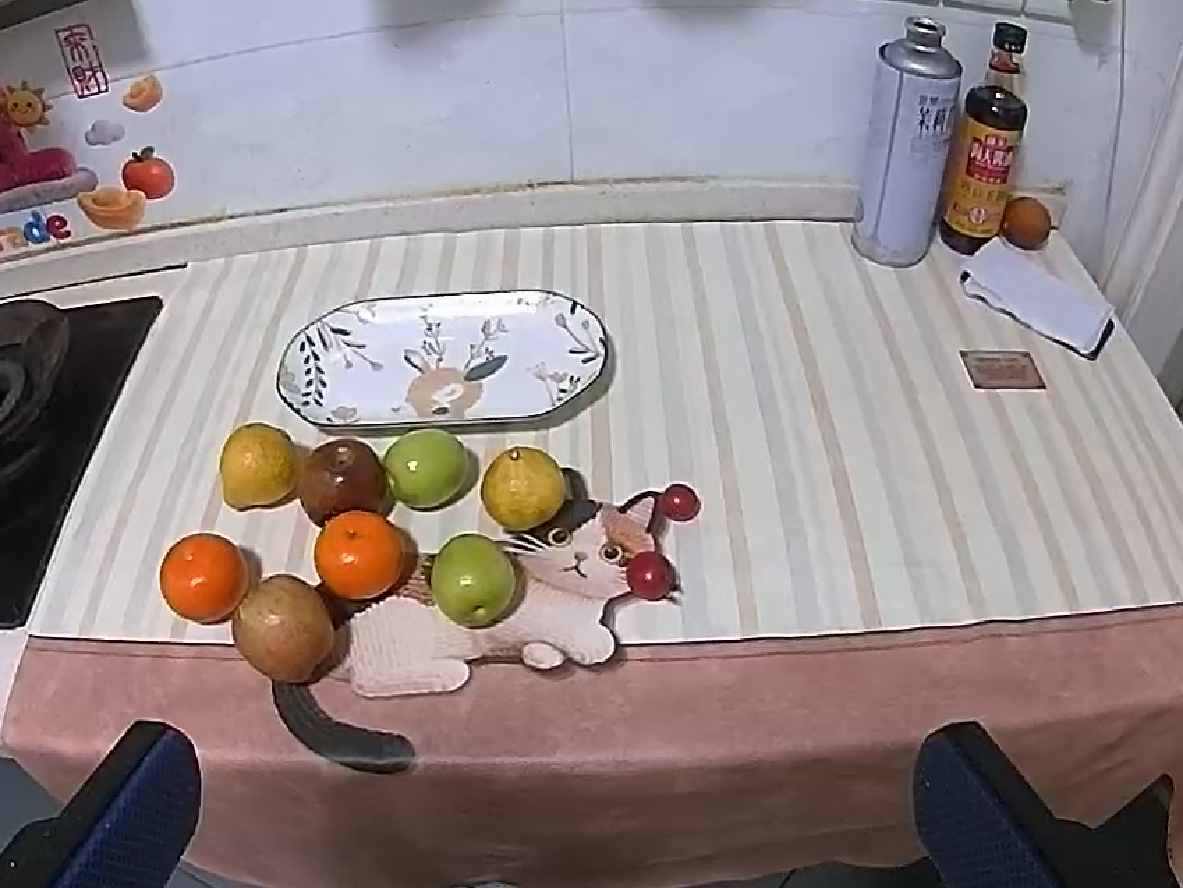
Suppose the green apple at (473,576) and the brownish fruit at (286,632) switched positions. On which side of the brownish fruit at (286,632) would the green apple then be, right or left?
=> Left.
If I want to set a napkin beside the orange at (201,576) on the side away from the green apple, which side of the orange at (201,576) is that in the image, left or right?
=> Left.
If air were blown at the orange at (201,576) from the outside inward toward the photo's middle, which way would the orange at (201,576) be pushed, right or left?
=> Right.
